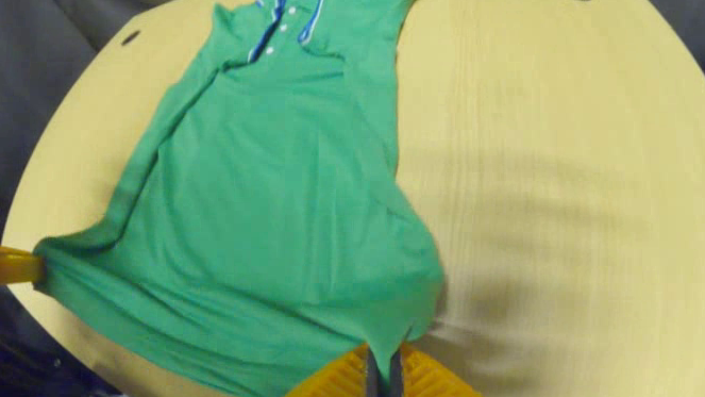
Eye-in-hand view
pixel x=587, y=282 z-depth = 7.0 inches.
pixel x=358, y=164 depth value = 10.2 inches.
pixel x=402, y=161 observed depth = 10.1 inches.
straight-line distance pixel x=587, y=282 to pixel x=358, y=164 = 7.6 inches.
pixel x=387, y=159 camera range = 10.1 inches.
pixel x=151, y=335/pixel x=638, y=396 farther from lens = Pixel x=151, y=335.
